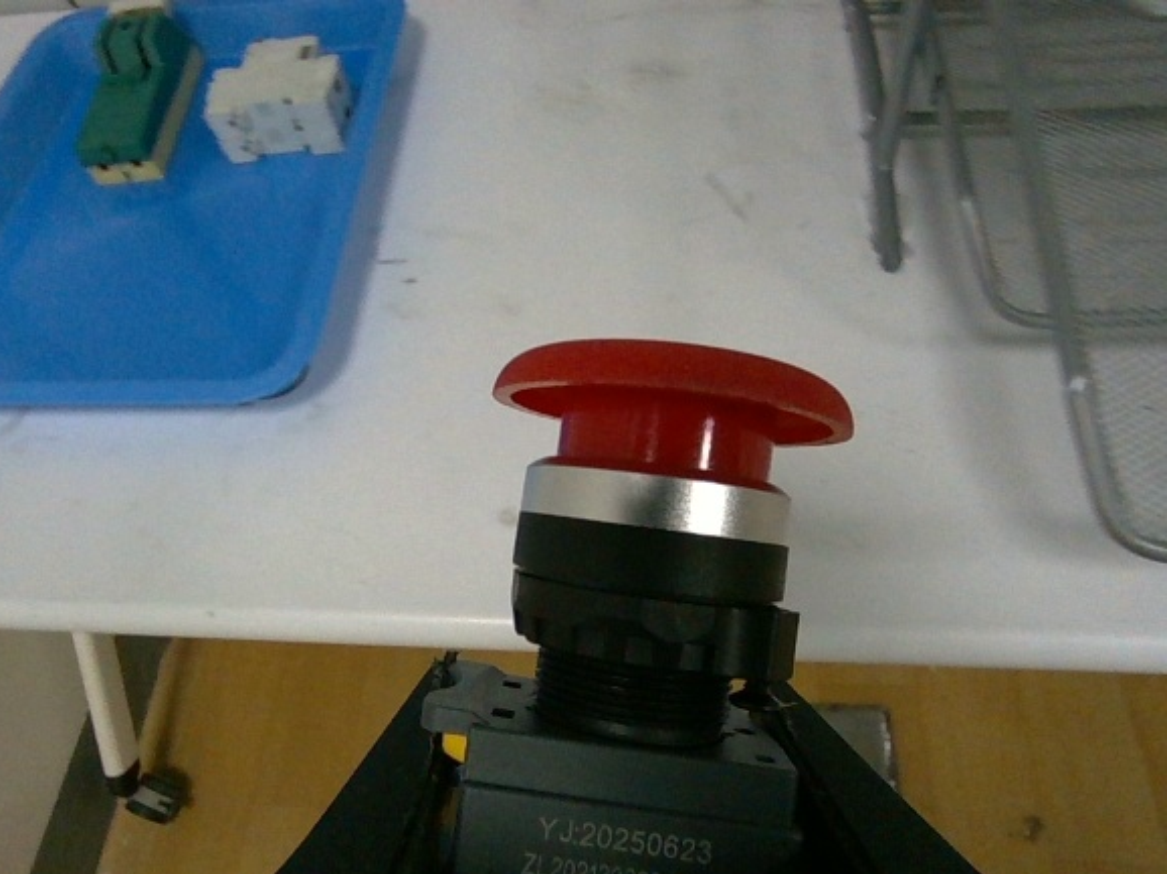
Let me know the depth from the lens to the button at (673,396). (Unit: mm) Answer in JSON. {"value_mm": 78}
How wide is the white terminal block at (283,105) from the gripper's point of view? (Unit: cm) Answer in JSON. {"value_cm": 8.5}
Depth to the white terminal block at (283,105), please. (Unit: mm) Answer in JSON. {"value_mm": 478}
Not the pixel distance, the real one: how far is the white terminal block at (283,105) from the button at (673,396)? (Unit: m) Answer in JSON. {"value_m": 0.484}
